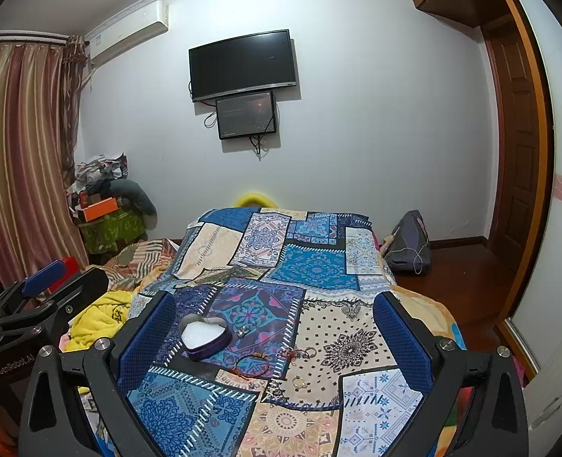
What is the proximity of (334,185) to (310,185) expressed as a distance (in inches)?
6.74

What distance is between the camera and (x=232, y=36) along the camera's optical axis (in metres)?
1.250

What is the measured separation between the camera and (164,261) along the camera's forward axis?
111.6 cm

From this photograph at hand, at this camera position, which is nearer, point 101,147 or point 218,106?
point 218,106

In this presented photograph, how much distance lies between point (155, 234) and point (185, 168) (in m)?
0.695

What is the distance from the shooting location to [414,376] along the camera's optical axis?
0.068 metres

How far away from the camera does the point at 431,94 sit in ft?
4.152

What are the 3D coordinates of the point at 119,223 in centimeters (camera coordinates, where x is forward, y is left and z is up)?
(149.6, 123.7, 3.9)

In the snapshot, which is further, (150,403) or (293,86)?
(293,86)

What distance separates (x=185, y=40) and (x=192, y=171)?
109.1cm

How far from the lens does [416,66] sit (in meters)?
1.201

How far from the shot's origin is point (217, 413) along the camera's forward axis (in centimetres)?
25.6

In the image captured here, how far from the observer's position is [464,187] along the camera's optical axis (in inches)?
58.76

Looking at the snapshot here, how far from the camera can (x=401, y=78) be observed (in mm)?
1261

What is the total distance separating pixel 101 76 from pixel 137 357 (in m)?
2.551

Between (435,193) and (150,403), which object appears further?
(435,193)

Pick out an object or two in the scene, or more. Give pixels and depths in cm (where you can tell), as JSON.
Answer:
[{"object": "bracelet", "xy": [252, 364]}, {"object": "charm", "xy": [297, 353], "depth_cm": 38.9}, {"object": "purple bag", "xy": [409, 249], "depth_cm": 139.9}]

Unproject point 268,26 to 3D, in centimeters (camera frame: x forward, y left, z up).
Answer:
(120.6, 7.2, 142.9)
